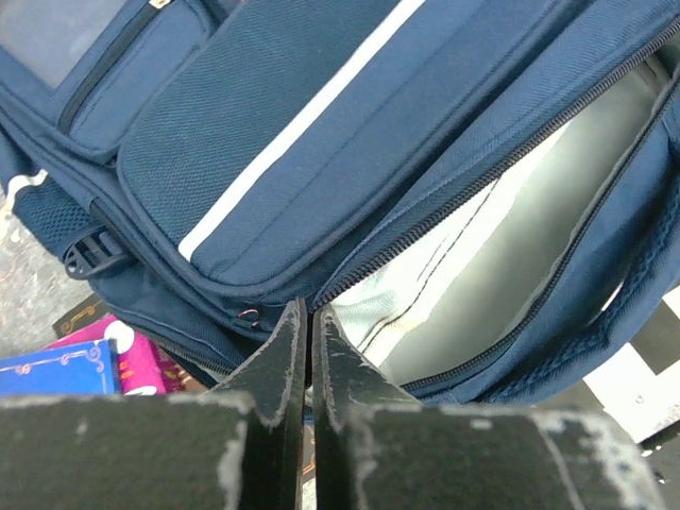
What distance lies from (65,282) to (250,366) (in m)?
0.351

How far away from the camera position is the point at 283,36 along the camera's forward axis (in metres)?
0.179

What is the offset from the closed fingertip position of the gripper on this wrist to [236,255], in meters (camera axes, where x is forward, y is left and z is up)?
(0.026, 0.030, 0.019)

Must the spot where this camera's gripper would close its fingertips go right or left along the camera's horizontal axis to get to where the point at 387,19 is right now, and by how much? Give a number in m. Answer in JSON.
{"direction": "right", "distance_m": 0.027}

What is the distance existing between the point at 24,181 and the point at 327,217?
0.144 m

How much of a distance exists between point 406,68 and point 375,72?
0.011m

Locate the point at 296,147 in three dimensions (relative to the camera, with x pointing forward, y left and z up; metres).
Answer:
(0.175, 0.017, 0.041)

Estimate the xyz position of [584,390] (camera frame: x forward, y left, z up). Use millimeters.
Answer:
(311, -162, -90)

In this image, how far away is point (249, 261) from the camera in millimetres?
174

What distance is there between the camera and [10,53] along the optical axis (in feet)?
0.684

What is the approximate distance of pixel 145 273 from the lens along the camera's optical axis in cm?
19.4

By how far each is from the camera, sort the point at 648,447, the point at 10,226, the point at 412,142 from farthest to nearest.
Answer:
the point at 10,226
the point at 648,447
the point at 412,142

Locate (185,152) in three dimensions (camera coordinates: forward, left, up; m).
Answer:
(0.182, 0.062, 0.041)

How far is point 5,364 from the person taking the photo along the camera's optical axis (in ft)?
1.054

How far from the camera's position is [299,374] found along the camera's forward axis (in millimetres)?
92

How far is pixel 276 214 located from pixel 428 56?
81 mm

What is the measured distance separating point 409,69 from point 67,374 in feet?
0.990

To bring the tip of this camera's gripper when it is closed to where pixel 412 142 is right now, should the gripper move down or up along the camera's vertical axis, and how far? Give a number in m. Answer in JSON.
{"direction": "up", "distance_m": 0.059}

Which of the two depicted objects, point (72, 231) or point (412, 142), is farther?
point (72, 231)

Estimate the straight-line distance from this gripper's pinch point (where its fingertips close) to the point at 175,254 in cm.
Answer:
6.5

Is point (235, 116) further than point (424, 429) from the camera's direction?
Yes

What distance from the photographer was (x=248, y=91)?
0.590 feet

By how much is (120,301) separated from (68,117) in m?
0.085

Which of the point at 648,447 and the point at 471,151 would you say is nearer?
the point at 471,151

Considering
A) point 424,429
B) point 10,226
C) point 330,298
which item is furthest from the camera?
point 10,226

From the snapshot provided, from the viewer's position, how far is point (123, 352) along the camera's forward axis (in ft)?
1.047

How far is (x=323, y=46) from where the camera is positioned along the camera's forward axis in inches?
6.91
